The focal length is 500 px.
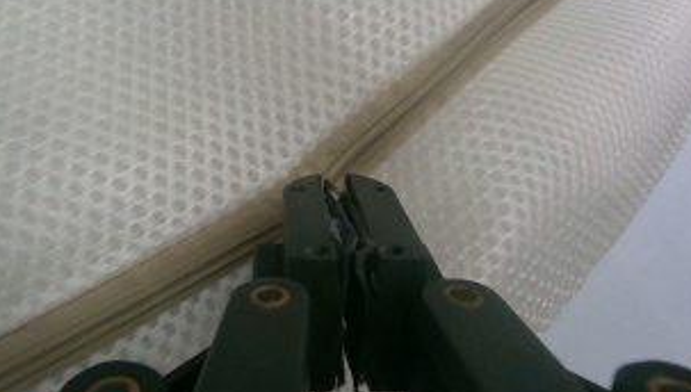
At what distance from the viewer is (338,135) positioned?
0.354 ft

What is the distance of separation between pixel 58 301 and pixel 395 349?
0.054 meters

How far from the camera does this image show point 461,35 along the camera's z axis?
13.7cm

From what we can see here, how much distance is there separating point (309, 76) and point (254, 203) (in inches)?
1.32

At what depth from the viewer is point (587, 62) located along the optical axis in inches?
6.10

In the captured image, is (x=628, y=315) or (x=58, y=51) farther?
(x=628, y=315)

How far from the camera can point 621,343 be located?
0.158 meters

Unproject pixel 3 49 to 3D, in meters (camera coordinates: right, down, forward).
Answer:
(-0.074, -0.032, 0.098)

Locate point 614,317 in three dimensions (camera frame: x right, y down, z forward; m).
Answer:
(0.080, 0.037, 0.159)

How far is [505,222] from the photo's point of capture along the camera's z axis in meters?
0.113

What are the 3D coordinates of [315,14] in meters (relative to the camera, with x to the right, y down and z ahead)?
(-0.007, -0.043, 0.116)

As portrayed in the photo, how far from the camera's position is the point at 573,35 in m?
0.162

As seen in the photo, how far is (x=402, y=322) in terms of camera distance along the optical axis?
2.99 inches

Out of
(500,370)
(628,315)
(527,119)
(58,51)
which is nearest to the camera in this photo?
(500,370)

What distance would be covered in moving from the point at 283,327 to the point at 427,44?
0.091m

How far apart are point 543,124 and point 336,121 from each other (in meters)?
0.054

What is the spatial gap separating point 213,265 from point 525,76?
97 mm

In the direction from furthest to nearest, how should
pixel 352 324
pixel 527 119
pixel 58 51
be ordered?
1. pixel 527 119
2. pixel 58 51
3. pixel 352 324

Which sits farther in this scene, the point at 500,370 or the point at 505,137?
the point at 505,137

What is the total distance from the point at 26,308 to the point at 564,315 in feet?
0.444

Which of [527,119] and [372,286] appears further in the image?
[527,119]

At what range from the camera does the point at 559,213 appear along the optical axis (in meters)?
0.122

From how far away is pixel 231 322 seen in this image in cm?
6.3
